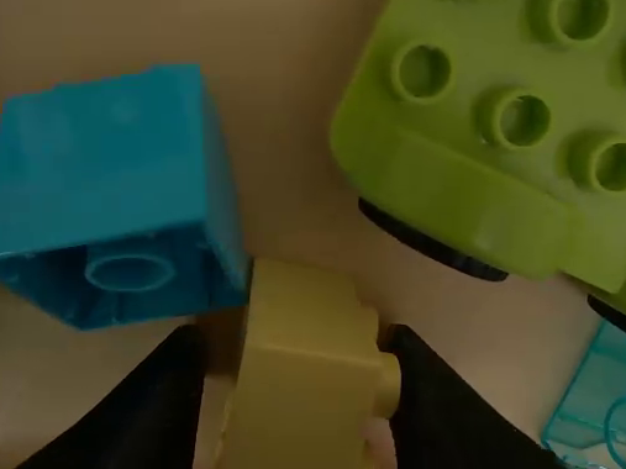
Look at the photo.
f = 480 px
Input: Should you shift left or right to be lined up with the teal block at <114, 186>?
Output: Left.
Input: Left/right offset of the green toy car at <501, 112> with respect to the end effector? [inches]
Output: 1.2 inches to the right.
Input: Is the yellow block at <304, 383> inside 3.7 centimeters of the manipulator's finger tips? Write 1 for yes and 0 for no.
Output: 1
